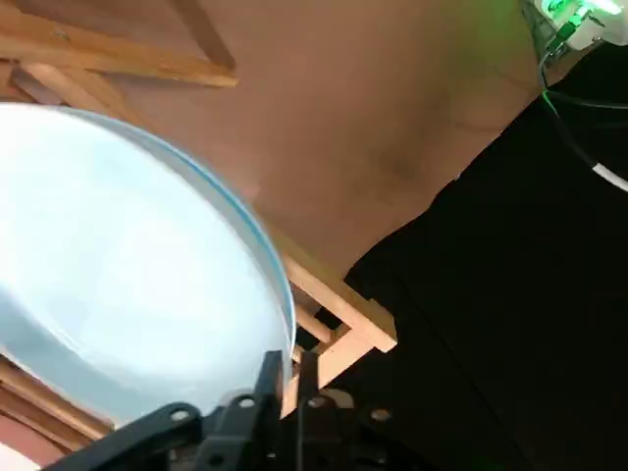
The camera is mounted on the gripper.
Question: What is the distance between the camera and the blue plate at column 128, row 293?
Answer: 18.5 centimetres

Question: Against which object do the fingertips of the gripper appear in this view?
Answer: The rim of the pale blue dish

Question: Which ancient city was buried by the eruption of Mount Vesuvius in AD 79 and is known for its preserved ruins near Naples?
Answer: Pompeii

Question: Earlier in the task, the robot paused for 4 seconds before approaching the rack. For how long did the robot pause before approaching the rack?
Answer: 4 seconds

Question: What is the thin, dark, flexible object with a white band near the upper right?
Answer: A cable

Question: How far is the spot at column 571, row 435 from where the picture was taken?
Answer: 50.7 centimetres

Question: Between the spot at column 68, row 292 and the spot at column 608, row 384, which is further from where the shot was taken?
Answer: the spot at column 608, row 384

Question: Length of the straight line joining the spot at column 68, row 292 and the blue plate at column 128, row 293?
Answer: 3.7 centimetres

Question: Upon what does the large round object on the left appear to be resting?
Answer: It appears to be resting on a wooden rack.

